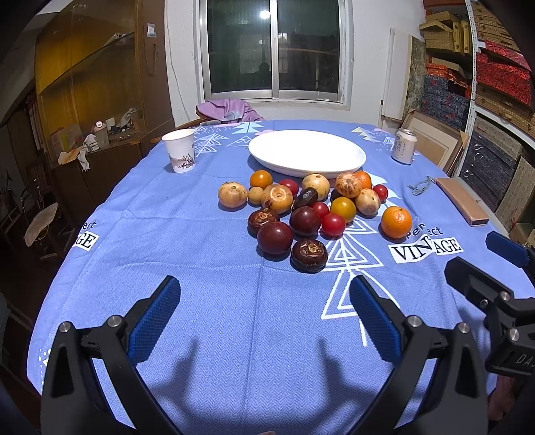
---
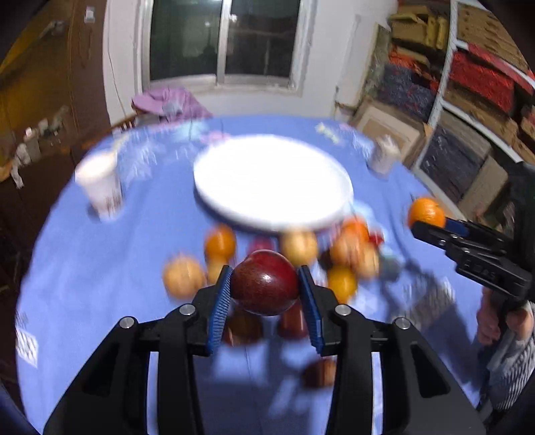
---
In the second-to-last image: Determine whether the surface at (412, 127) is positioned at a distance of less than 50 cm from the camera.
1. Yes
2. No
2
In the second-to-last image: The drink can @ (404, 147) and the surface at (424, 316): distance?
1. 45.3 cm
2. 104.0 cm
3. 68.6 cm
1
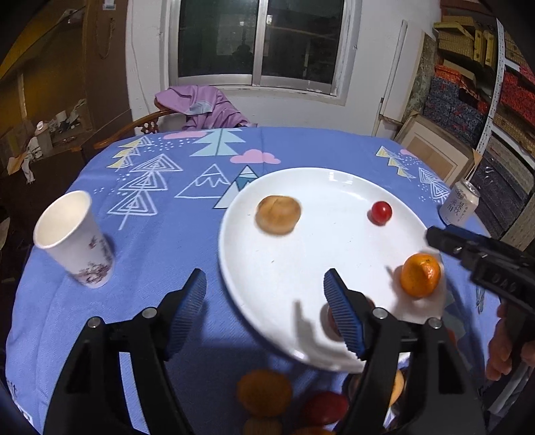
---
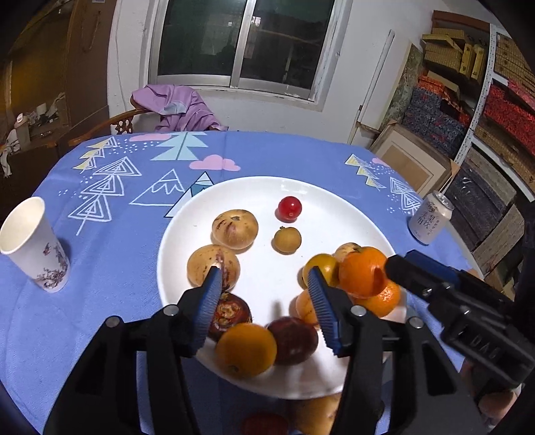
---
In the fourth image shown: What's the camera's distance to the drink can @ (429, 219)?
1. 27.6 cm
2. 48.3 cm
1
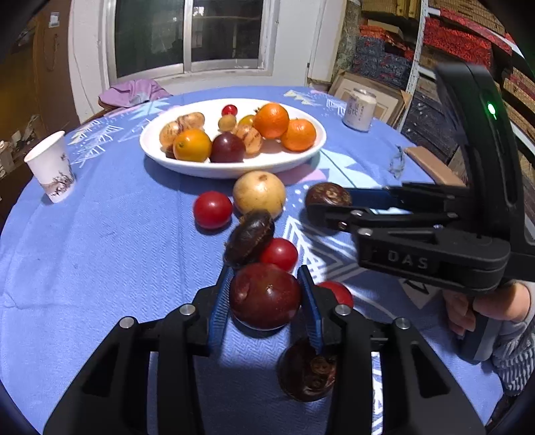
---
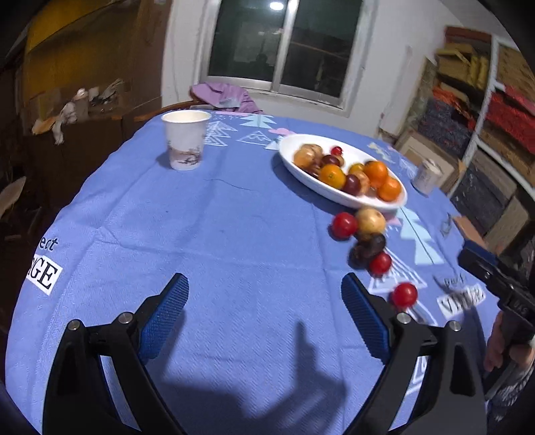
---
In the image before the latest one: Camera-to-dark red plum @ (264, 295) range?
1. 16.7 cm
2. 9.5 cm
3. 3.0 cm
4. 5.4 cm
2
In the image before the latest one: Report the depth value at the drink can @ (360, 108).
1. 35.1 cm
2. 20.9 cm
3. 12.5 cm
1
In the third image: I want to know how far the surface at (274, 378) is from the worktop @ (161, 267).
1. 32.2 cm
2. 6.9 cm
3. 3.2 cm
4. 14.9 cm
4
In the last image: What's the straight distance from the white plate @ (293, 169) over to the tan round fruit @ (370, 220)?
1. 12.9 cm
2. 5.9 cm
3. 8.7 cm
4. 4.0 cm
1
